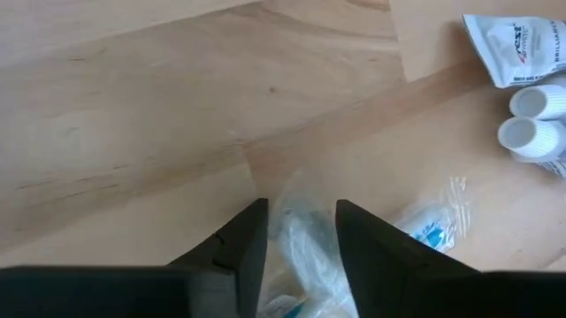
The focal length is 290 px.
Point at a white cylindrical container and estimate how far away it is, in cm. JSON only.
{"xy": [537, 102], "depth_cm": 12.6}
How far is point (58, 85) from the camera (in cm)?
8.3
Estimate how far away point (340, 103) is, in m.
0.114
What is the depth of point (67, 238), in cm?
8.8
